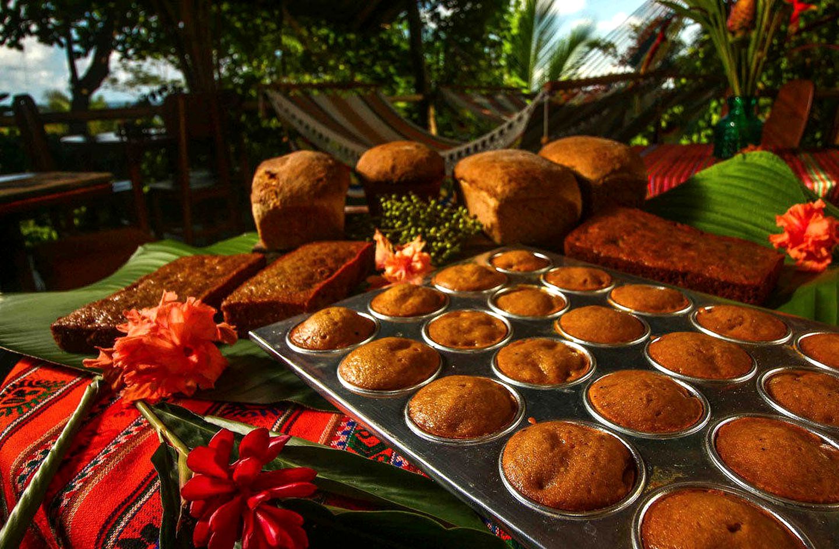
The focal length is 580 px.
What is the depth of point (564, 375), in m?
0.37
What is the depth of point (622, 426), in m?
0.32
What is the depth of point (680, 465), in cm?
29.4
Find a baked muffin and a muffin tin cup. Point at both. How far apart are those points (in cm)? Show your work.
Baked muffin: at (568, 467), depth ≈ 29.4 cm
Muffin tin cup: at (596, 511), depth ≈ 27.3 cm
Difference across the image ≈ 1.6 cm
Depth difference = 29.4 - 27.3 = 2.1 cm
Distance = √(difference across the image² + depth difference²) = √(1.6² + 2.1²) = 2.6 cm
